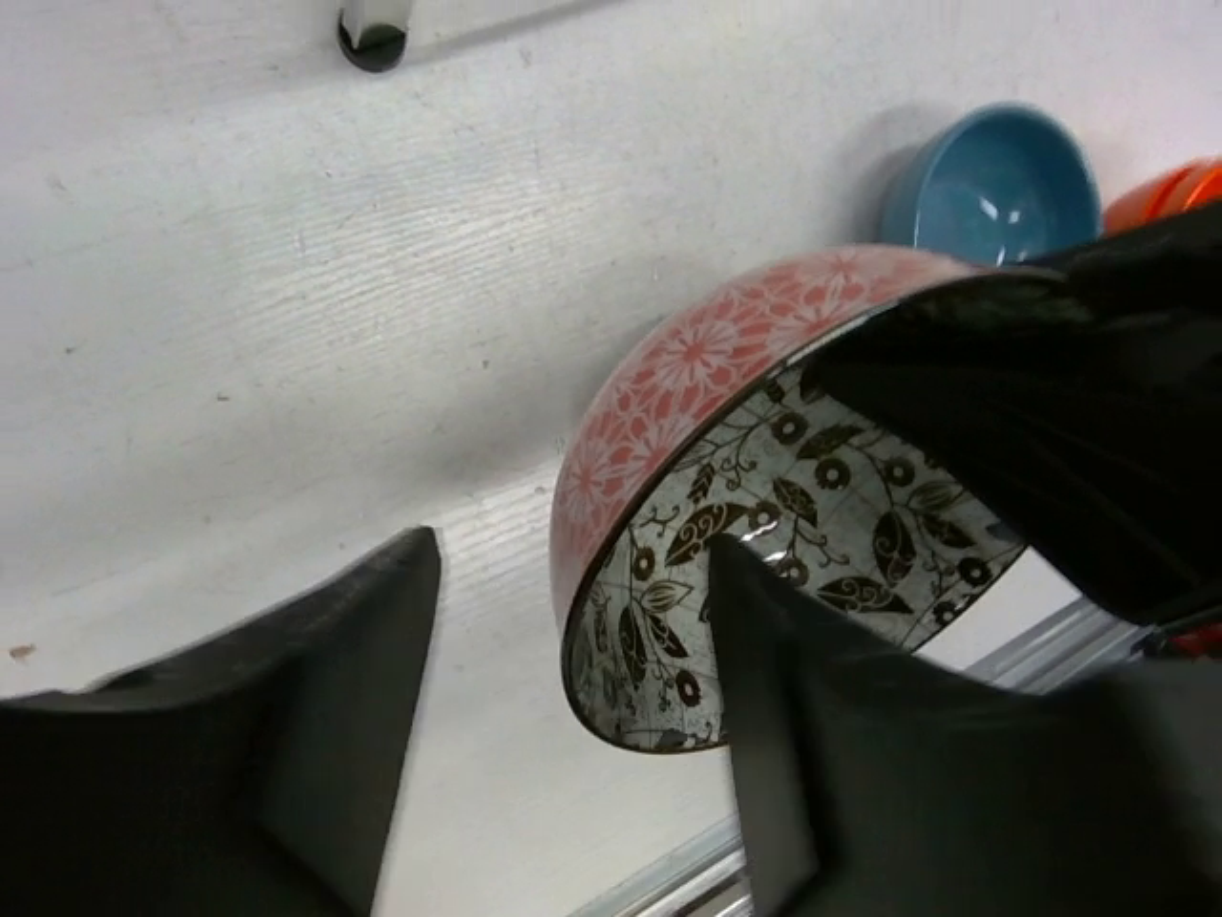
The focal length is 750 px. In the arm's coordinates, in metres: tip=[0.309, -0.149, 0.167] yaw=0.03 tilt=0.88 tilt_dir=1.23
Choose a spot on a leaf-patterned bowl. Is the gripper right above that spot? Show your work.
Leaf-patterned bowl: pixel (850, 520)
Spot straight below the gripper: (430, 479)
Offset right in the image ≈ 0.077 m
Offset up in the image ≈ 0.000 m
Image right, in the arm's axes = (cos(yaw), sin(yaw)) = (cos(0.03), sin(0.03)) = (1.000, 0.030)
Image up, in the arm's axes = (-sin(yaw), cos(yaw)) = (-0.030, 1.000)
Move = offset right × image right + offset up × image up = 0.077 × (1.000, 0.030) + 0.000 × (-0.030, 1.000) = (0.077, 0.002) m
Goal = tip + move = (0.309, -0.149) + (0.077, 0.002) = (0.386, -0.147) m
Distance to move = √(0.077² + 0.002²) = 0.077 m
Lined up (within 0.02 m)? 0.077 ≥ 0.02, so no
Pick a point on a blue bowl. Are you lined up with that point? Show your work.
Blue bowl: pixel (999, 190)
Spot straight below the gripper: (430, 479)
Offset right in the image ≈ 0.274 m
Offset up in the image ≈ 0.133 m
Image right, in the arm's axes = (cos(yaw), sin(yaw)) = (cos(0.03), sin(0.03)) = (1.000, 0.030)
Image up, in the arm's axes = (-sin(yaw), cos(yaw)) = (-0.030, 1.000)
Move = offset right × image right + offset up × image up = 0.274 × (1.000, 0.030) + 0.133 × (-0.030, 1.000) = (0.270, 0.141) m
Goal = tip + move = (0.309, -0.149) + (0.270, 0.141) = (0.579, -0.008) m
Distance to move = √(0.270² + 0.141²) = 0.305 m
Lined up (within 0.02 m)? 0.305 ≥ 0.02, so no
